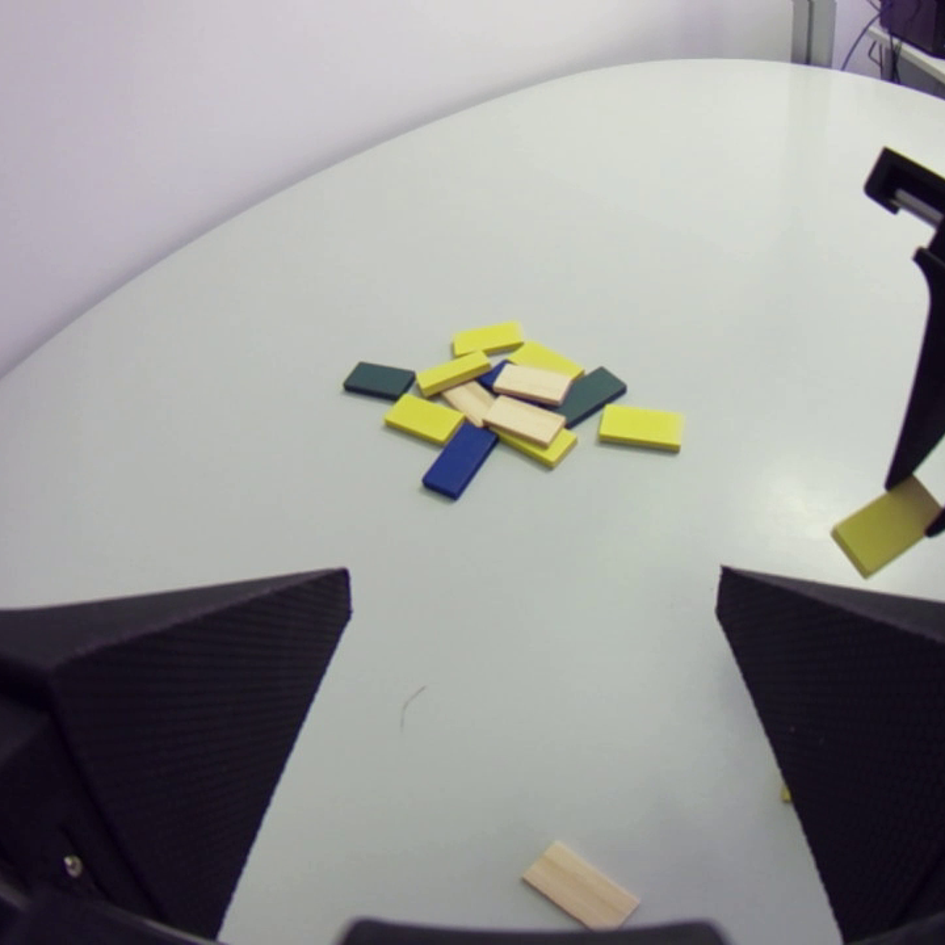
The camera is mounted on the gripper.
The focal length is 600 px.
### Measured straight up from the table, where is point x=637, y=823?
0.0 cm

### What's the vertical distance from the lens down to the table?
23.5 cm

